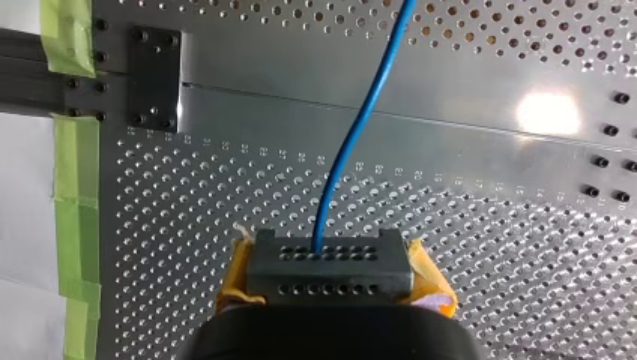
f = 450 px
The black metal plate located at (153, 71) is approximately 51 mm in width.
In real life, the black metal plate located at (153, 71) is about 96 mm long.
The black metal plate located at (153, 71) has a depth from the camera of 449 mm.
